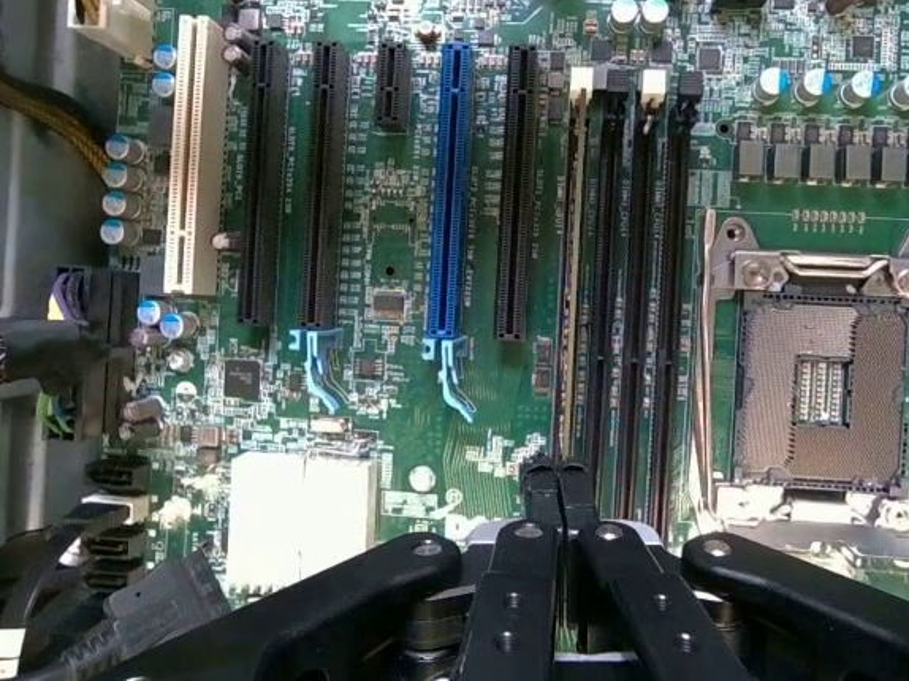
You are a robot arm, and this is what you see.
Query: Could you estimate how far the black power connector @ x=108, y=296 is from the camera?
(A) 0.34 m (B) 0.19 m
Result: (B)
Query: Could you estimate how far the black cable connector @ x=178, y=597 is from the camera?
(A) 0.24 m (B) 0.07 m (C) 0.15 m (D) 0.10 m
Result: (C)
